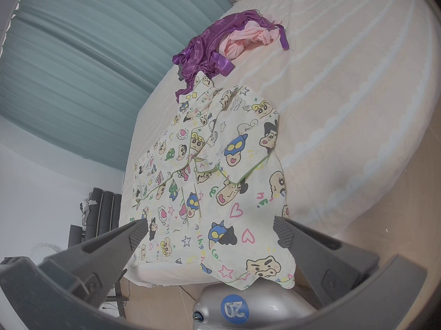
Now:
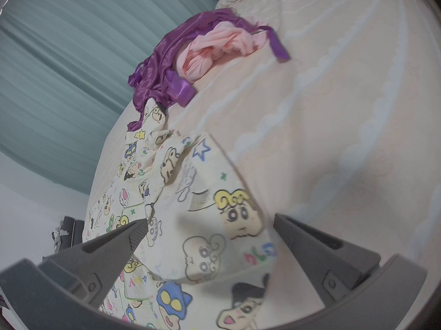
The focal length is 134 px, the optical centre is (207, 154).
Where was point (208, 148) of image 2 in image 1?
[248, 90]
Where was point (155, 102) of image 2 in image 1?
[203, 73]
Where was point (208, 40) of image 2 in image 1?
[243, 35]
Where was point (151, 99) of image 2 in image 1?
[200, 71]
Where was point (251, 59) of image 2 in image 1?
[268, 47]
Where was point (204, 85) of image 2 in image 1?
[239, 62]
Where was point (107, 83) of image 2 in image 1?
[138, 65]
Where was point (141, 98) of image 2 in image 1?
[191, 71]
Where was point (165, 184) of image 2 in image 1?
[223, 110]
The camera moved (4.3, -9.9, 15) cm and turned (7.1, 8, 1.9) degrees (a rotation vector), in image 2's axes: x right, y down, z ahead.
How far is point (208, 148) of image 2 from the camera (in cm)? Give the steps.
Same point in image 1: (248, 90)
Lens distortion: too large to triangulate
Estimated depth ≈ 14.2 cm
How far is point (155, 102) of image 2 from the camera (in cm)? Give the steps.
Same point in image 1: (203, 73)
Lens distortion: too large to triangulate
Estimated depth ≈ 28.2 cm
